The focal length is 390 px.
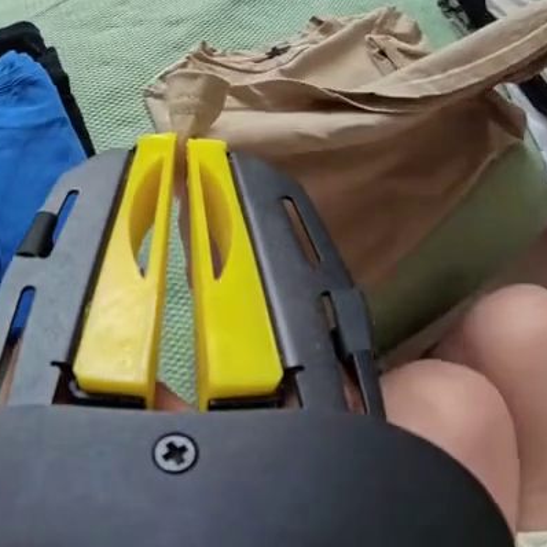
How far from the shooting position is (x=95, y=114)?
0.442m

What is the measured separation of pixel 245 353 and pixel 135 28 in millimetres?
635

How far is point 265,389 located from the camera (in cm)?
7.4

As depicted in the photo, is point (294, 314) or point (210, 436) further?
point (294, 314)

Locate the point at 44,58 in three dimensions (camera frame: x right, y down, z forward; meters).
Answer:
(-0.307, -0.281, 0.398)

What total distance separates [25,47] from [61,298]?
0.542 m

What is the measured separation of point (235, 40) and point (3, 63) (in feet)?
1.199

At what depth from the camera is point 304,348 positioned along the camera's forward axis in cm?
7.8

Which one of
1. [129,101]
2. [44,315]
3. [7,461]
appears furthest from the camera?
[129,101]

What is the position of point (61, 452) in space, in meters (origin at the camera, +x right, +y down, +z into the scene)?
(-0.029, 0.029, 0.051)

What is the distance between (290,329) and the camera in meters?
0.080

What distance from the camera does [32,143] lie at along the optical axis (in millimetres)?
352

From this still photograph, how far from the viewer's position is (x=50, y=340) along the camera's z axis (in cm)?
6.6

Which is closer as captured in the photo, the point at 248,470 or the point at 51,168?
the point at 248,470

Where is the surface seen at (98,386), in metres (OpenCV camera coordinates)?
(-0.031, 0.022, 0.066)

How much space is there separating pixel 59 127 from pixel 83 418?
0.422 m

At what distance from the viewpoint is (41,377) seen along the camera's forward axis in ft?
0.203

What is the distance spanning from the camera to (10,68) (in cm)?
36.4

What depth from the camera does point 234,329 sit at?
7.8cm

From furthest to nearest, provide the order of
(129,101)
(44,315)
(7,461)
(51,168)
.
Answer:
(129,101) → (51,168) → (44,315) → (7,461)

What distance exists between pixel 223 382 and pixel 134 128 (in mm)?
463

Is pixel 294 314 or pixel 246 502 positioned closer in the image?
pixel 246 502

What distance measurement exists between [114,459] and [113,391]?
17 millimetres
